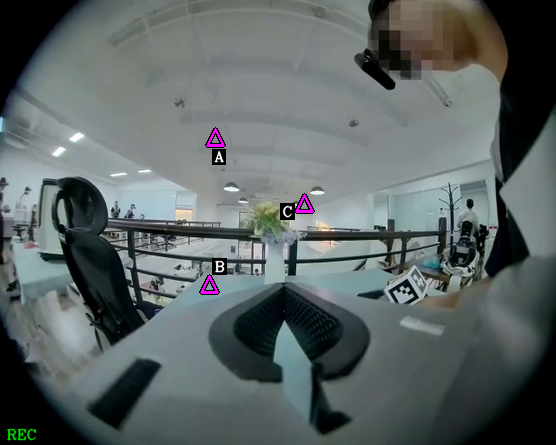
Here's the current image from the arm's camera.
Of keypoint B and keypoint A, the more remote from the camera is keypoint A.
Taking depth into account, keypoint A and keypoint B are 14.5 ft apart.
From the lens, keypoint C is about 22.0 ft away.
